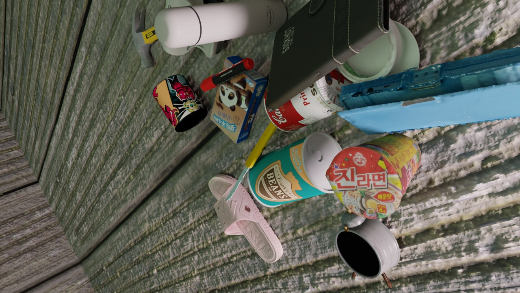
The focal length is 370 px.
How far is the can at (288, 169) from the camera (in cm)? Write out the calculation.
Opposite edges: (248, 172), (341, 149)
True span ≈ 16.5 cm
Span in the image = √((341 − 248)² + (172 − 149)²) = 96 px
Depth = focal length × true span / span in the image = 370 × 16.5 / 96 = 63.6 cm
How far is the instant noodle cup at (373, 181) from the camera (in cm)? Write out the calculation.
Opposite edges: (326, 172), (416, 172)
True span ≈ 12.4 cm
Span in the image = 416 − 326 = 90 px
Depth = focal length × true span / span in the image = 370 × 12.4 / 90 = 51.0 cm
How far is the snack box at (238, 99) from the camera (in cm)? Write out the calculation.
Opposite edges: (254, 69), (234, 142)
True span ≈ 14.9 cm
Span in the image = √((254 − 234)² + (142 − 69)²) = 76 px
Depth = focal length × true span / span in the image = 370 × 14.9 / 76 = 72.5 cm
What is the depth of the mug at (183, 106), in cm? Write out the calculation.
Opposite edges: (164, 79), (195, 125)
True span ≈ 12.6 cm
Span in the image = √((195 − 164)² + (125 − 79)²) = 55 px
Depth = focal length × true span / span in the image = 370 × 12.6 / 55 = 84.8 cm
